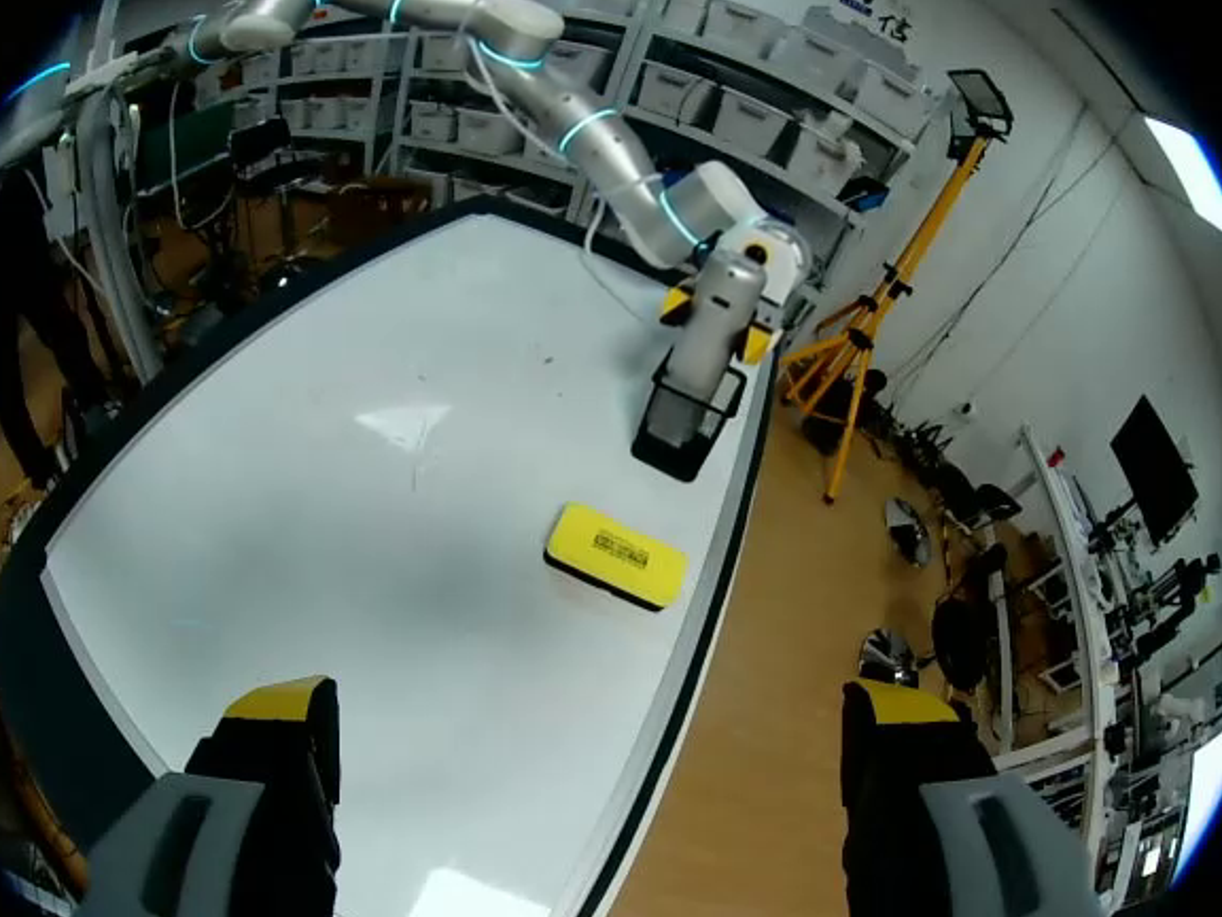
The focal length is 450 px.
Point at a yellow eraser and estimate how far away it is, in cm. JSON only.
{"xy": [590, 546], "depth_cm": 34.8}
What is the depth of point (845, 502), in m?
1.747
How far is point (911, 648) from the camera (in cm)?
138.7
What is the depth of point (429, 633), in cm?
29.8
